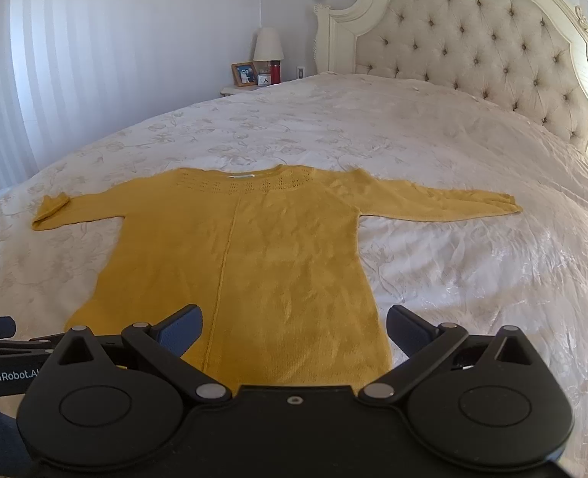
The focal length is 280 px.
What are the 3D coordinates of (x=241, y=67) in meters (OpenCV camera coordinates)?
(-0.348, -1.130, 1.610)

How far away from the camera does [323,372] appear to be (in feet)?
0.821

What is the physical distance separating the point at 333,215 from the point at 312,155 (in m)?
0.229

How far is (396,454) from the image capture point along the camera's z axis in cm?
3.7

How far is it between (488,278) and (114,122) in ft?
5.519

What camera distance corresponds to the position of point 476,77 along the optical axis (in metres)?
0.927

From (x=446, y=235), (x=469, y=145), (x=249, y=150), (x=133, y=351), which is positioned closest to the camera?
(x=133, y=351)

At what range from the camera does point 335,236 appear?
409 mm

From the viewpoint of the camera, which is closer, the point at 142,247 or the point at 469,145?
the point at 142,247

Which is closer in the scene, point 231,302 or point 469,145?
point 231,302

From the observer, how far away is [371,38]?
3.819 ft

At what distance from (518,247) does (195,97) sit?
177.1cm

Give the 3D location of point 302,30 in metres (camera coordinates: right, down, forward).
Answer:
(0.048, -1.317, 1.441)

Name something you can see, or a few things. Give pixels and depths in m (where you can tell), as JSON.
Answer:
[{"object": "lamp", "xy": [269, 45], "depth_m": 1.478}, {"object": "small nightstand", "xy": [236, 90]}, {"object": "little clock", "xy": [264, 80]}]

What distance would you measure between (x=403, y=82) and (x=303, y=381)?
1.247m

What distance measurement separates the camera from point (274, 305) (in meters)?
0.318

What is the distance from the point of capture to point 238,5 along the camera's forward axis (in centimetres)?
137.2

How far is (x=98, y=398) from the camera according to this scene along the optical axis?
0.148 ft
